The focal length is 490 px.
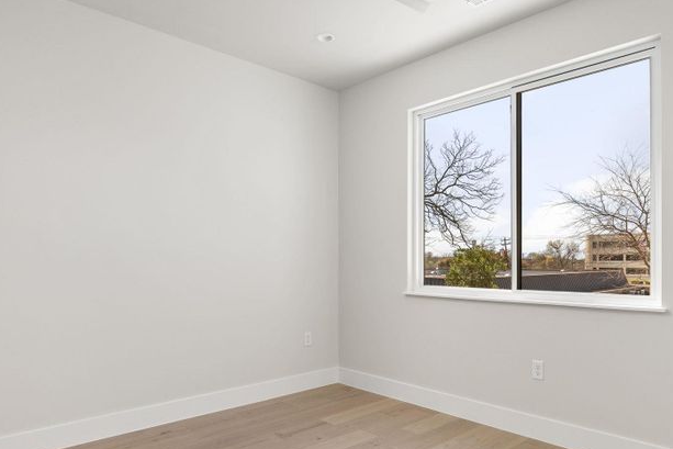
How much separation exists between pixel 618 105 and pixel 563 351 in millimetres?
1458

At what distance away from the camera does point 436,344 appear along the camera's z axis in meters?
3.51

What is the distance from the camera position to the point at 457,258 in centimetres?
359

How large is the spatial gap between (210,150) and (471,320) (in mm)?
2223

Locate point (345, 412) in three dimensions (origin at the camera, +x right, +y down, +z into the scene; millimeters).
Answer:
(68, 1357, 3429)

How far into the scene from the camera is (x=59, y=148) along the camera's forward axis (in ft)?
9.77

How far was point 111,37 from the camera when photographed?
10.5 ft

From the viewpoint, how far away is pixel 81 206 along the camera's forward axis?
9.96 feet

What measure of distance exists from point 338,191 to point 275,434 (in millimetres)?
2194

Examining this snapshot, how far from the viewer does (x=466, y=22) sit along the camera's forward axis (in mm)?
3150

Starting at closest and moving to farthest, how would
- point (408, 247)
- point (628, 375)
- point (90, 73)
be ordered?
point (628, 375) < point (90, 73) < point (408, 247)

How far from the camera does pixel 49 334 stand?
113 inches

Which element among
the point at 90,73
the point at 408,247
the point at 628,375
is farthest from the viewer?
the point at 408,247

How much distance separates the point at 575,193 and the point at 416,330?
4.97 ft

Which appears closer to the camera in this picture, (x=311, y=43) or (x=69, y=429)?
(x=69, y=429)

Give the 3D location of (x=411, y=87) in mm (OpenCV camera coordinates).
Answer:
(589, -1058, 3836)

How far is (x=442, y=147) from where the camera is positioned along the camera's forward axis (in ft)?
12.4

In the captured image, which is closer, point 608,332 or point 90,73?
point 608,332

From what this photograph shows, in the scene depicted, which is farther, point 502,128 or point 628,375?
point 502,128

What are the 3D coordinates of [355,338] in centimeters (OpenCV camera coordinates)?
(17, 100, 419)

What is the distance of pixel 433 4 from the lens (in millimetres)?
2932

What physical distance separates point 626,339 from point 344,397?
212 cm

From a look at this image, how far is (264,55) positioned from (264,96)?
33 centimetres
